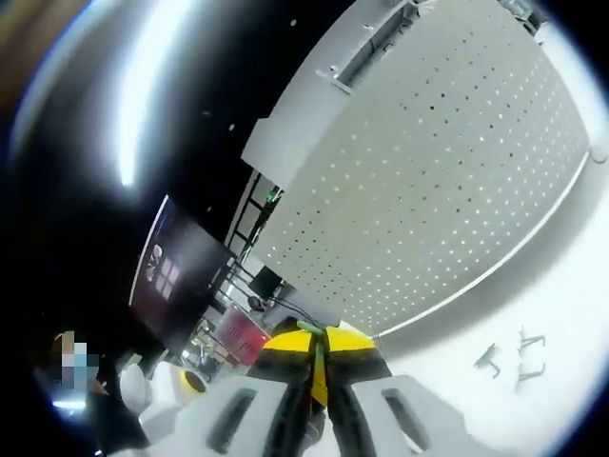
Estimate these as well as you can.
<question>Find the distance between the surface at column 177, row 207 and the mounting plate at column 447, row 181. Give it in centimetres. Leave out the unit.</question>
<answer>73.3</answer>
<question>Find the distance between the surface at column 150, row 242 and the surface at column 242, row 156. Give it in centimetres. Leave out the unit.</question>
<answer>286.5</answer>
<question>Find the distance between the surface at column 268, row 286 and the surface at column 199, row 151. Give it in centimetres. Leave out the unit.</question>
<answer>215.1</answer>
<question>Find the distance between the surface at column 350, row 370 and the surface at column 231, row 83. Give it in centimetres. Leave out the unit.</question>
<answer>264.4</answer>
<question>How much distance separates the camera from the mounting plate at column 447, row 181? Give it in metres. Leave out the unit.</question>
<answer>0.229</answer>
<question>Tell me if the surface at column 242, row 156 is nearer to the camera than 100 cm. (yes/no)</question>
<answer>no</answer>
